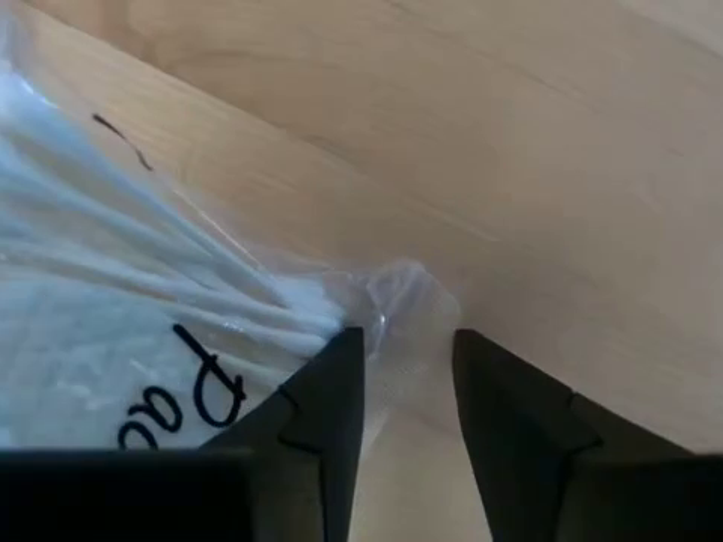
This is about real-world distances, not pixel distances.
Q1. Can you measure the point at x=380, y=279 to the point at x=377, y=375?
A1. About 2.3cm.

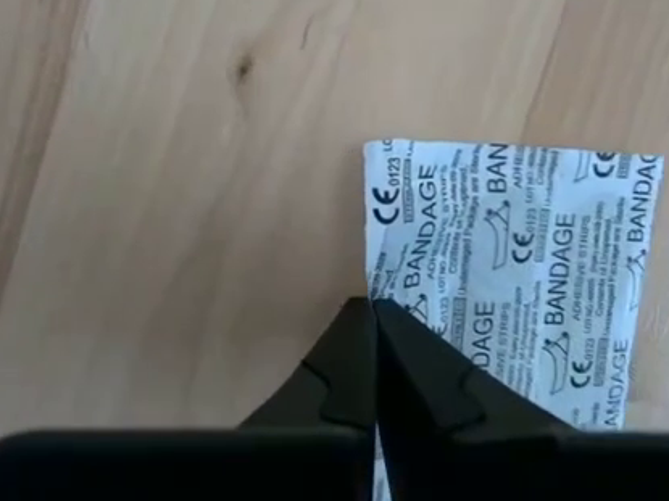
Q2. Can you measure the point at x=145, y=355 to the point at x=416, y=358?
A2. About 5.5cm.

